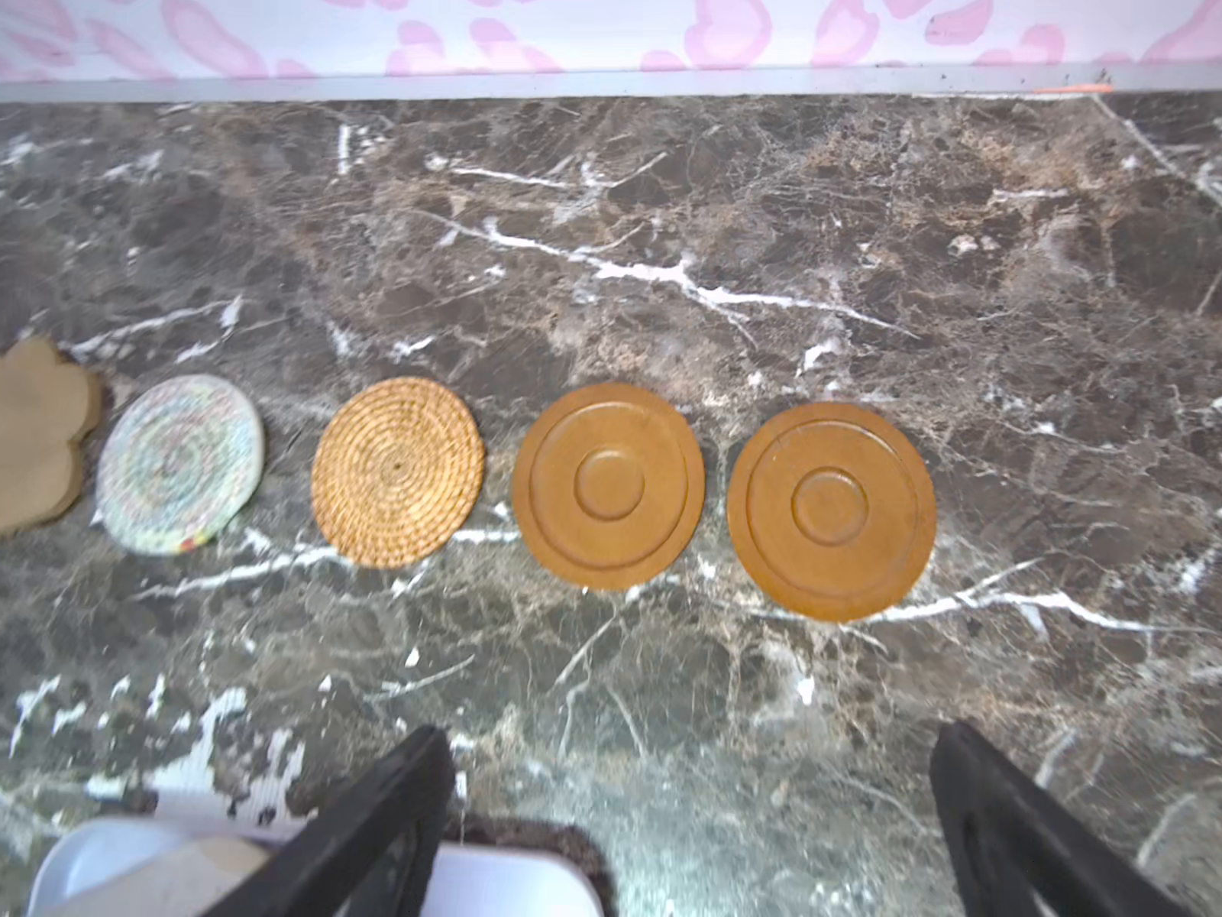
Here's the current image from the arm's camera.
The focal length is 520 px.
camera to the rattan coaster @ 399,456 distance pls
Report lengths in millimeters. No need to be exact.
308mm

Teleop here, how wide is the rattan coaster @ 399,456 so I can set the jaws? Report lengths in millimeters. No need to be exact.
107mm

